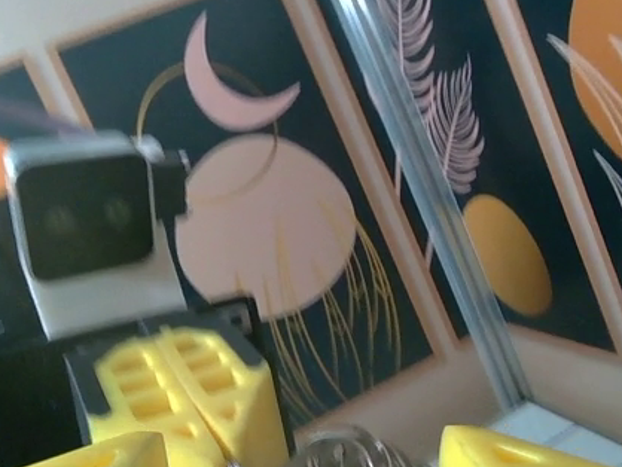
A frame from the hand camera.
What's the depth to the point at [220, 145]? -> In this image, the depth of the point at [220, 145] is roughly 80.0 centimetres.
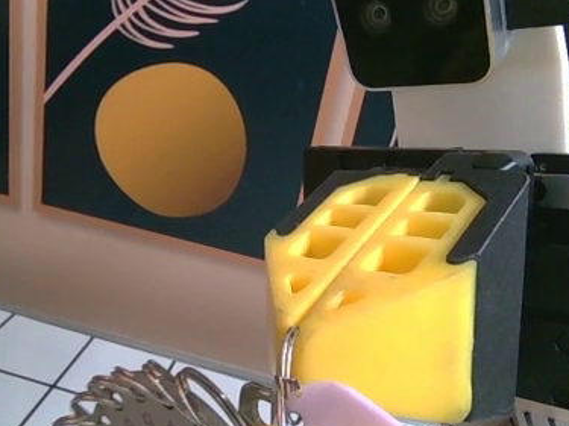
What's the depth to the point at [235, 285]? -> In this image, the depth of the point at [235, 285] is roughly 73.1 centimetres.
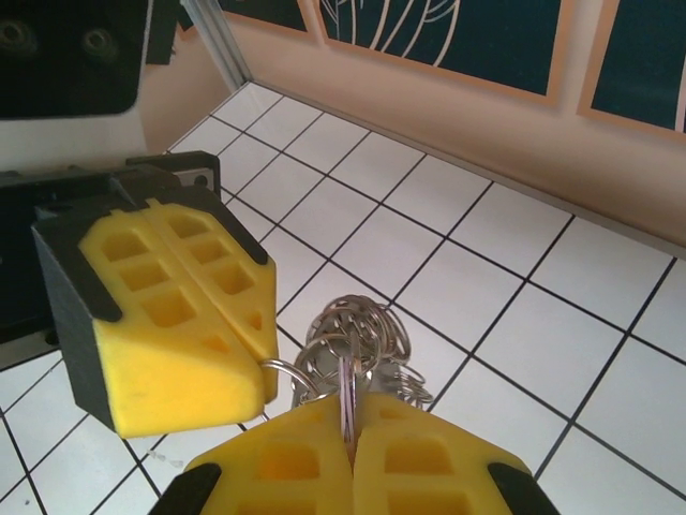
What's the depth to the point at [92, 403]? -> In this image, the depth of the point at [92, 403] is roughly 11.0 centimetres.
